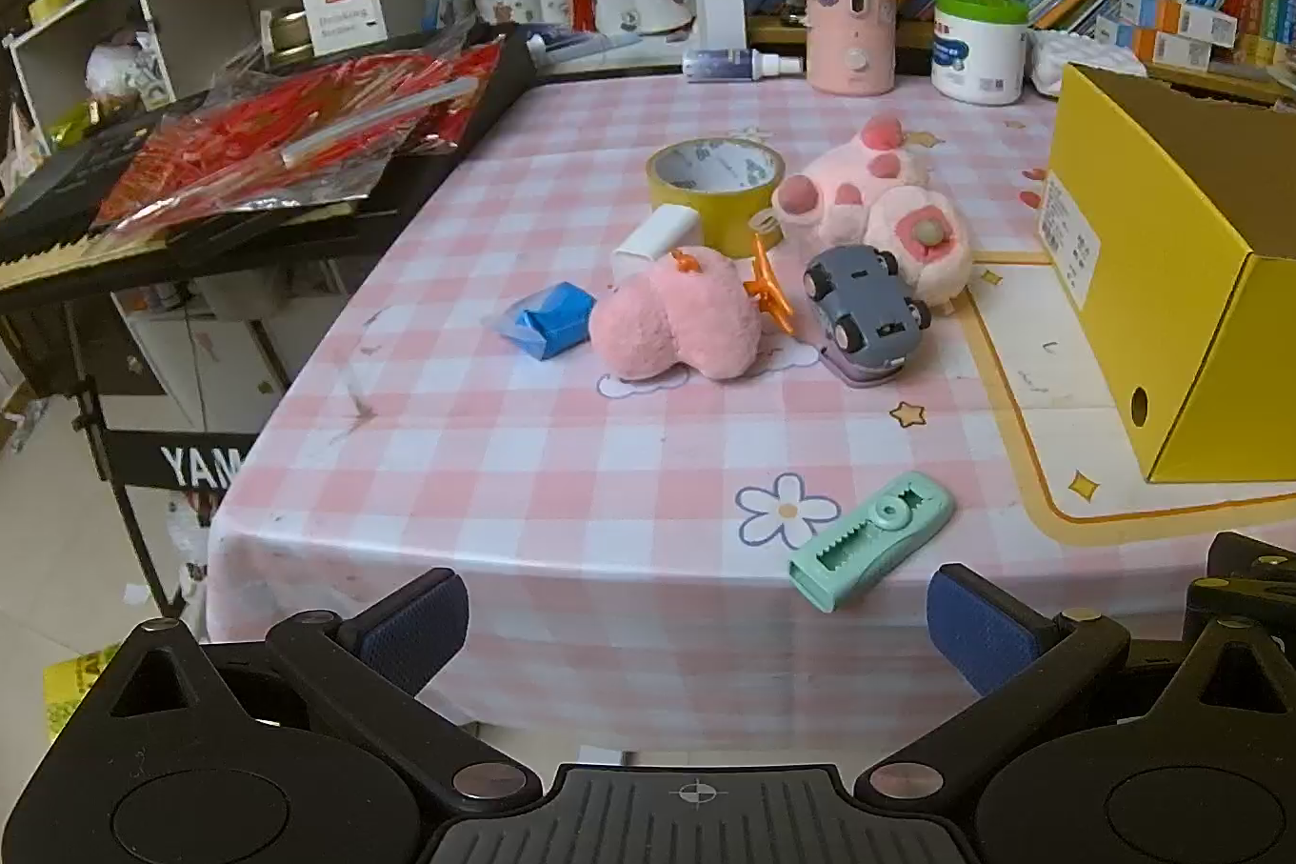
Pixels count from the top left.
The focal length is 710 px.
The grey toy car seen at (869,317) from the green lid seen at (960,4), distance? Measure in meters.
0.446 m

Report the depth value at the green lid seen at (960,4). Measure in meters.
0.554 m

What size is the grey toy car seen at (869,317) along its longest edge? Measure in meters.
0.065 m

